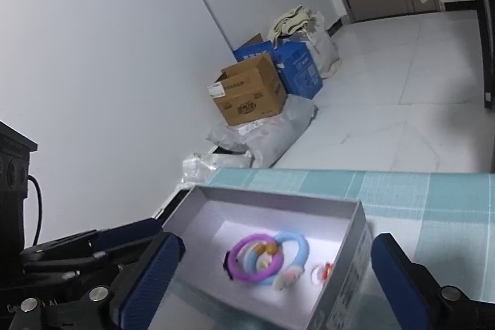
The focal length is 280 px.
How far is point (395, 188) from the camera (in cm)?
24.9
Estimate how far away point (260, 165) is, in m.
1.063
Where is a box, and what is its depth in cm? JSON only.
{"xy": [249, 92], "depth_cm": 109.0}
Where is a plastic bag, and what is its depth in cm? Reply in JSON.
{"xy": [267, 138], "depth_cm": 106.5}
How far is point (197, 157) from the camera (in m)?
1.094
